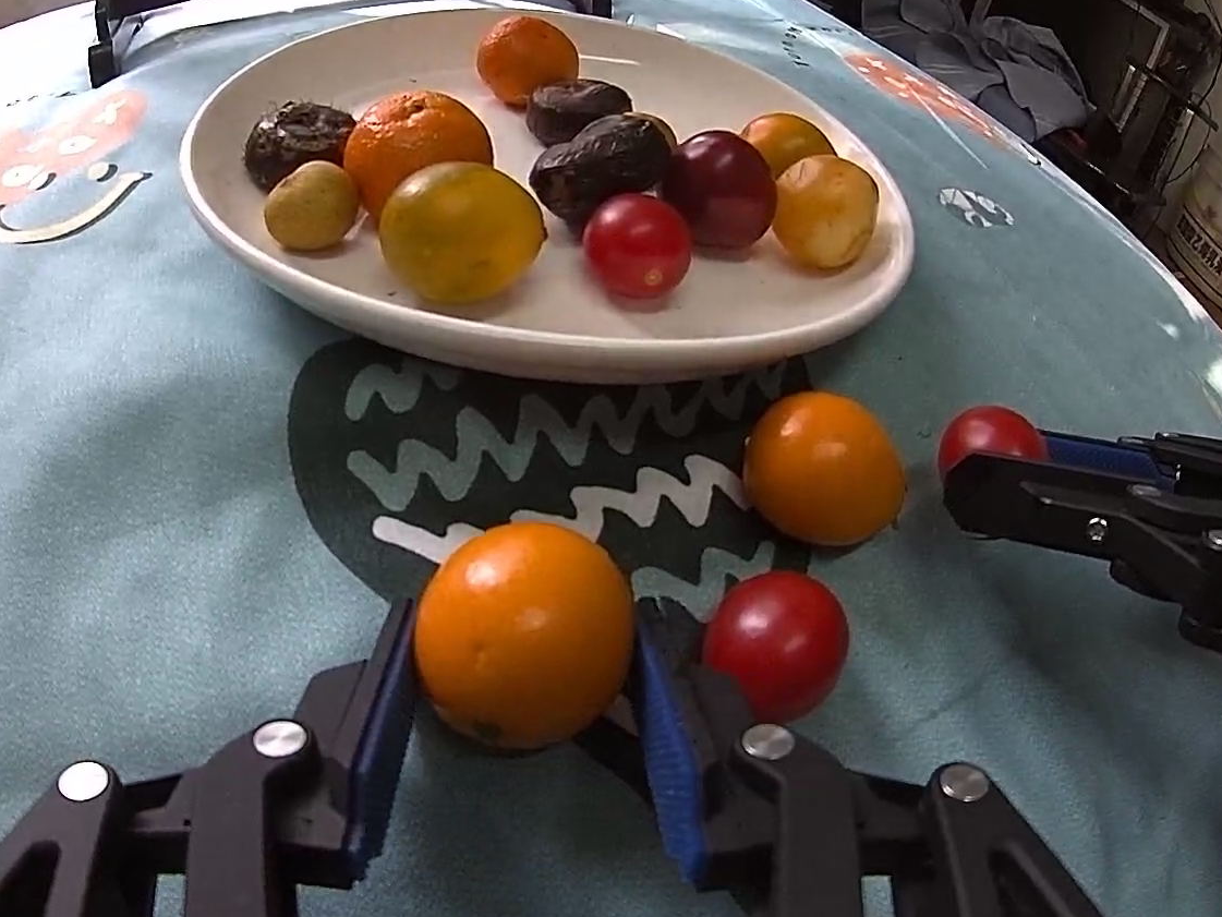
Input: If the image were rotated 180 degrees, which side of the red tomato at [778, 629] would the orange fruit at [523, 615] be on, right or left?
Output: Right.
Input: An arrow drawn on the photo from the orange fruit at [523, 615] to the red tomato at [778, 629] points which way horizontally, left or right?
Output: Right.
